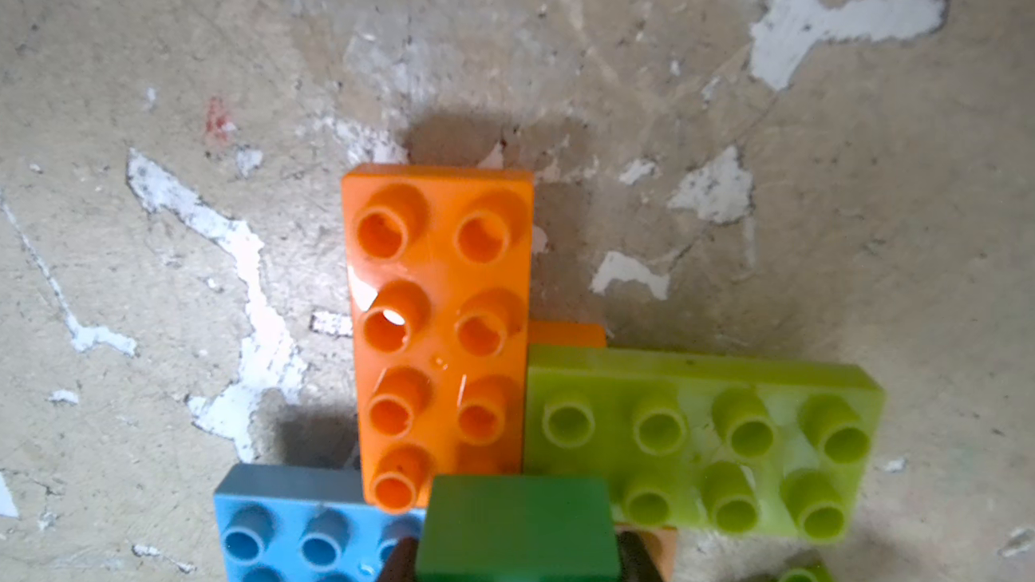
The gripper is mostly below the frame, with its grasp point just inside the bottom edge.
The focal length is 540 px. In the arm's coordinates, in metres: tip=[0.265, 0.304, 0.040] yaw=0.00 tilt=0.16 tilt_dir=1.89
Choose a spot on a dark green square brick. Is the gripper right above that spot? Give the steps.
Dark green square brick: pixel (517, 579)
Going straight down, the gripper lands at: (513, 566)
Gap right in the image ≈ 0.001 m
Gap up in the image ≈ 0.009 m, after correcting for the viewing angle (in raw pixels, the point is below the landing spot)
Image right, in the arm's axes = (cos(yaw), sin(yaw)) = (cos(0.00), sin(0.00)) = (1.000, 0.000)
Image up, in the arm's axes = (-sin(yaw), cos(yaw)) = (0.000, 1.000)
Move = gap right · image right + gap up · image up = 0.001 · (1.000, 0.000) + 0.009 · (0.000, 1.000) = (0.001, 0.009) m
New position = tip + move = (0.265, 0.304) + (0.001, 0.009) = (0.266, 0.313) m
Length of the move = √(0.001² + 0.009²) = 0.009 m
Lined up (within 0.02 m)? 0.009 < 0.02, so yes
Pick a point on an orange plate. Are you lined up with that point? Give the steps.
Orange plate: pixel (440, 329)
Going straight down, the gripper lands at: (513, 566)
Gap right in the image ≈ -0.013 m
Gap up in the image ≈ 0.038 m
Image right, in the arm's axes = (cos(yaw), sin(yaw)) = (cos(0.00), sin(0.00)) = (1.000, 0.000)
Image up, in the arm's axes = (-sin(yaw), cos(yaw)) = (0.000, 1.000)
Move = gap right · image right + gap up · image up = -0.013 · (1.000, 0.000) + 0.038 · (0.000, 1.000) = (-0.013, 0.038) m
New position = tip + move = (0.265, 0.304) + (-0.013, 0.038) = (0.252, 0.342) m
Length of the move = √((-0.013)² + 0.038²) = 0.040 m
Lined up (within 0.02 m)? 0.040 ≥ 0.02, so no
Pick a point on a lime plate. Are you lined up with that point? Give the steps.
Lime plate: pixel (702, 437)
Going straight down, the gripper lands at: (513, 566)
Gap right in the image ≈ 0.034 m
Gap up in the image ≈ 0.018 m
Image right, in the arm's axes = (cos(yaw), sin(yaw)) = (cos(0.00), sin(0.00)) = (1.000, 0.000)
Image up, in the arm's axes = (-sin(yaw), cos(yaw)) = (0.000, 1.000)
Move = gap right · image right + gap up · image up = 0.034 · (1.000, 0.000) + 0.018 · (0.000, 1.000) = (0.034, 0.018) m
New position = tip + move = (0.265, 0.304) + (0.034, 0.018) = (0.299, 0.322) m
Length of the move = √(0.034² + 0.018²) = 0.038 m
Lined up (within 0.02 m)? 0.038 ≥ 0.02, so no
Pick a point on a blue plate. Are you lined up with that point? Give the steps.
Blue plate: pixel (293, 554)
Going straight down, the gripper lands at: (513, 566)
Gap right in the image ≈ -0.047 m
Gap up in the image ≈ -0.014 m, after correcting for the viewing angle (in raw pixels, the point is above the landing spot)
Image right, in the arm's axes = (cos(yaw), sin(yaw)) = (cos(0.00), sin(0.00)) = (1.000, 0.000)
Image up, in the arm's axes = (-sin(yaw), cos(yaw)) = (0.000, 1.000)
Move = gap right · image right + gap up · image up = -0.047 · (1.000, 0.000) + (-0.014) · (0.000, 1.000) = (-0.047, -0.014) m
New position = tip + move = (0.265, 0.304) + (-0.047, -0.014) = (0.218, 0.290) m
Length of the move = √((-0.047)² + (-0.014)²) = 0.049 m
Lined up (within 0.02 m)? 0.049 ≥ 0.02, so no
